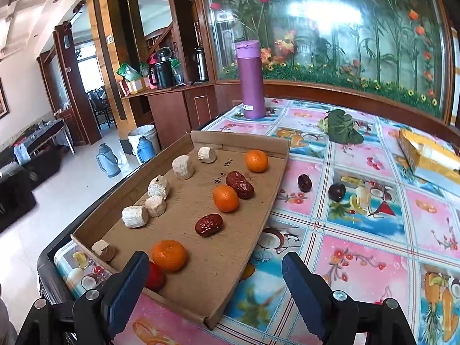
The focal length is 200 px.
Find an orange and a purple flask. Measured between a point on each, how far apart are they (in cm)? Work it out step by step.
Orange: at (169, 254), depth ≈ 18.7 cm
Purple flask: at (248, 50), depth ≈ 39.8 cm
Difference across the image ≈ 44.4 cm
Depth difference = 39.8 - 18.7 = 21.1 cm
Distance = sqrt(difference across the image^2 + depth difference^2) = sqrt(44.4^2 + 21.1^2) = 49.2 cm
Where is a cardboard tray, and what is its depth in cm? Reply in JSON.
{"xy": [198, 291], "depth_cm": 17.7}
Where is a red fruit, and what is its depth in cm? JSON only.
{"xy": [155, 279], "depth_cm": 17.2}
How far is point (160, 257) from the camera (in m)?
0.18
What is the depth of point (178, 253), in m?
0.19
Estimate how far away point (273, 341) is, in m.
0.13
